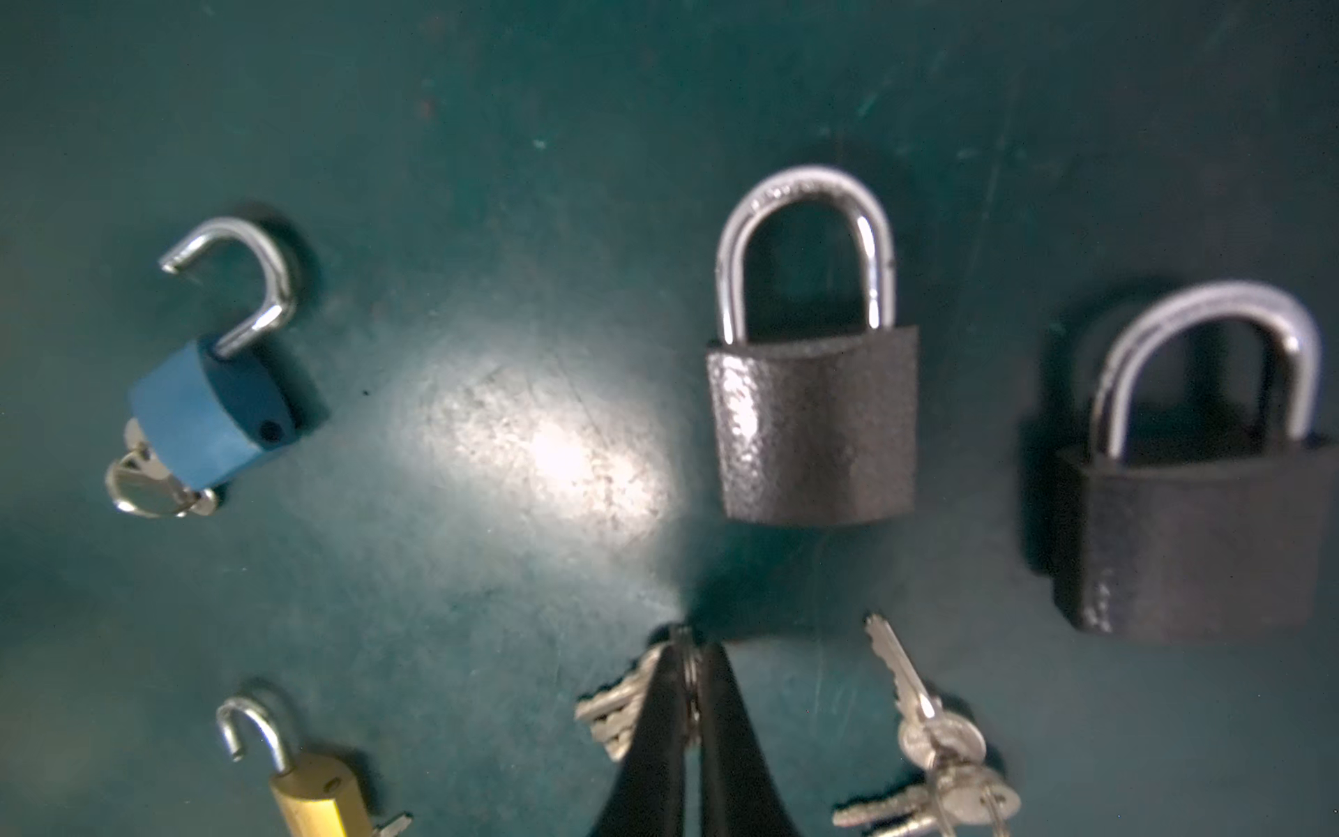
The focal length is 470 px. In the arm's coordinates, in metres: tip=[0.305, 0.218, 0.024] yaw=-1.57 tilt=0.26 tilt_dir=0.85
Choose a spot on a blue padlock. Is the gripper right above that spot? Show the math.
Blue padlock: pixel (206, 405)
Going straight down, the gripper lands at: (697, 635)
Offset right in the image: about -0.096 m
Offset up in the image: about 0.048 m
Image right, in the arm's axes = (cos(yaw), sin(yaw)) = (cos(-1.57), sin(-1.57)) = (0.001, -1.000)
Image up, in the arm's axes = (-sin(yaw), cos(yaw)) = (1.000, 0.001)
Move = offset right * image right + offset up * image up = -0.096 * (0.001, -1.000) + 0.048 * (1.000, 0.001) = (0.048, 0.096) m
Goal = tip + move = (0.305, 0.218) + (0.048, 0.096) = (0.353, 0.314) m
Distance to move = sqrt(0.048^2 + 0.096^2) = 0.107 m
Lined up (within 0.02 m)? 0.107 >= 0.02, so no
